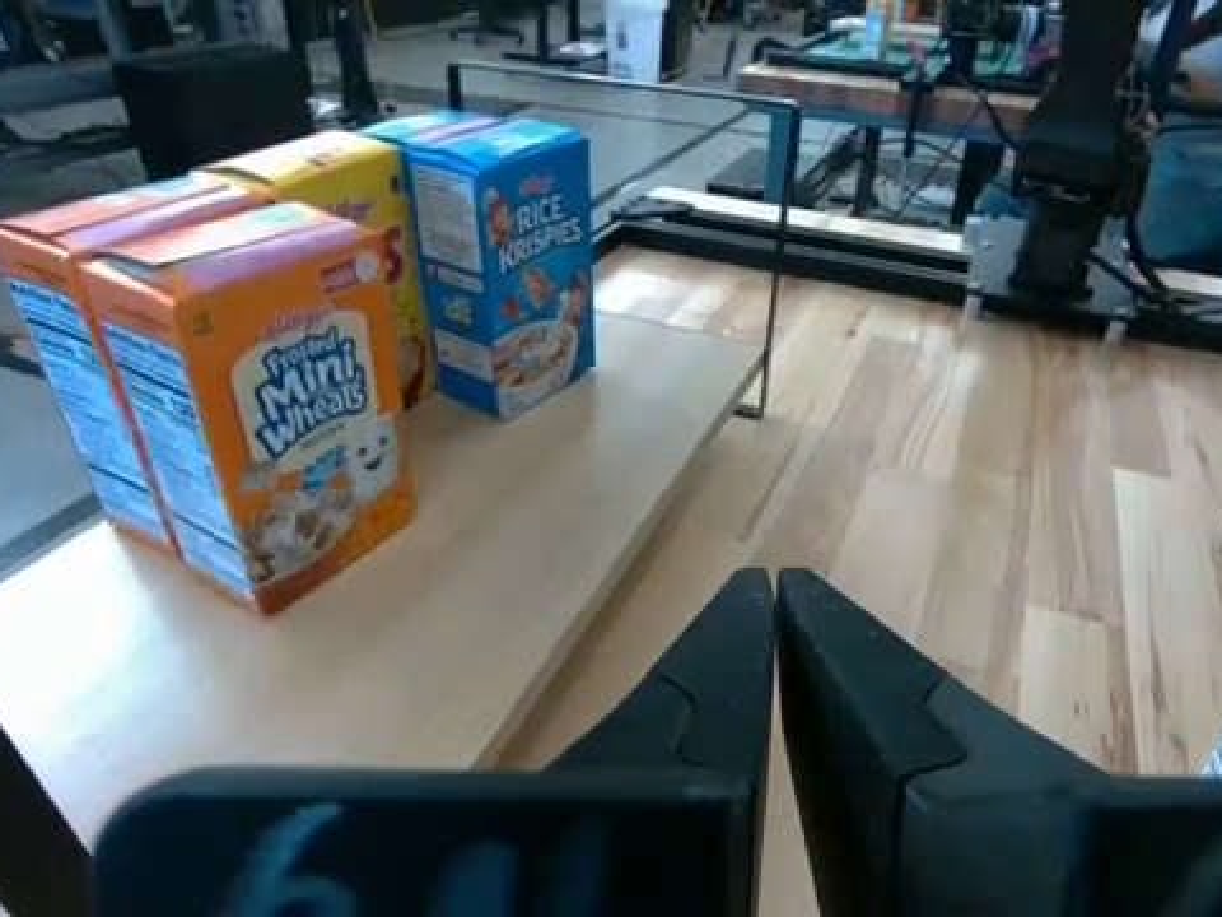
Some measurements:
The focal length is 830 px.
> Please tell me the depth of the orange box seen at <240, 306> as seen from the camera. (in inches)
9.5 in
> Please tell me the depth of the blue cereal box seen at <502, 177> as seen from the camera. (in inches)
13.8 in
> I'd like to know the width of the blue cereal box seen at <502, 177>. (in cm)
8.2 cm
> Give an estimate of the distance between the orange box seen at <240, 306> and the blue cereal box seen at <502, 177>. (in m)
0.141 m
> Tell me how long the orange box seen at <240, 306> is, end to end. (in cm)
12.7 cm
